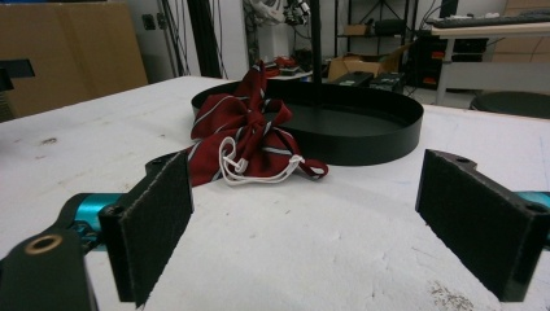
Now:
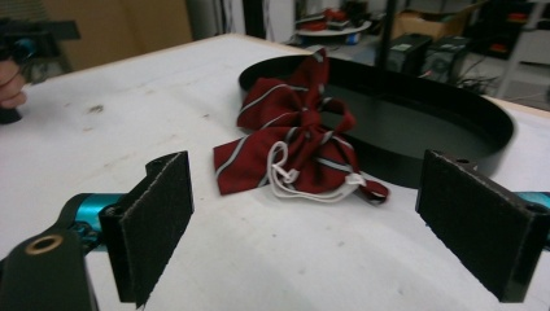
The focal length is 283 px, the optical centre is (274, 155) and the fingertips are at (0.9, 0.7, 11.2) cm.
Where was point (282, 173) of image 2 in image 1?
[232, 163]
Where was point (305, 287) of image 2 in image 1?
[257, 246]
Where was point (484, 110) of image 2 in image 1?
[404, 106]
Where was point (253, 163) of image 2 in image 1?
[207, 162]
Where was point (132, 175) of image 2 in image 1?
[89, 187]
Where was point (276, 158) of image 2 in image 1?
[227, 152]
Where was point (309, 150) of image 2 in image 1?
[254, 141]
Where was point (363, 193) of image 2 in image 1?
[305, 172]
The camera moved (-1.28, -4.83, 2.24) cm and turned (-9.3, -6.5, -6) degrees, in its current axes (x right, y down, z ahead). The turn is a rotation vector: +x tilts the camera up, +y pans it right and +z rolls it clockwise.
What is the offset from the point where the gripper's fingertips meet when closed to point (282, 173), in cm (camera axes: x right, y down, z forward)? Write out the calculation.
Same point in image 1: (232, 163)
Lens distortion: small
With the camera's turn undone = (232, 163) rotated by (9.3, 6.5, 6) degrees = (266, 114)
Shift in y = 114 - 173 = -59 px
Pixels from centre = 114 - 155 = -41 px
Depth = (focal length · move down - pixels from centre · move ahead) / shift = (283 · (-4.83) - (-41) · 2.24) / (-59) = (-1366.89 - (-91.84)) / (-59) = -1275.05 / (-59) = 21.6 cm
Right of the camera = (x - centre x) · depth / focal length = (282 - 274) · 21.6 / 283 = 0.6 cm
Down from the camera = (y - centre y) · depth / focal length = (173 - 155) · 21.6 / 283 = 1.4 cm
Offset = (right, down, depth) - fingertips = (0.6, 1.4, 21.6) - (0.9, 0.7, 11.2) = (-0.3, 0.7, 10.4) cm
Between the fingers? no
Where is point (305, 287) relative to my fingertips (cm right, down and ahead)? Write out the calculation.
Same point in image 1: (257, 246)
Lens distortion: small
With the camera's turn undone = (257, 246) rotated by (9.3, 6.5, 6) degrees = (282, 197)
Shift in y = 197 - 287 = -90 px
Pixels from centre = 197 - 155 = 42 px
Depth = (focal length · move down - pixels from centre · move ahead) / shift = (283 · (-4.83) - 42 · 2.24) / (-90) = (-1366.89 - 94.08) / (-90) = -1460.97 / (-90) = 16.2 cm
Right of the camera = (x - centre x) · depth / focal length = (305 - 274) · 16.2 / 283 = 1.8 cm
Down from the camera = (y - centre y) · depth / focal length = (287 - 155) · 16.2 / 283 = 7.6 cm
Offset = (right, down, depth) - fingertips = (1.8, 7.6, 16.2) - (0.9, 0.7, 11.2) = (0.9, 6.9, 5.0) cm
Between the fingers? no
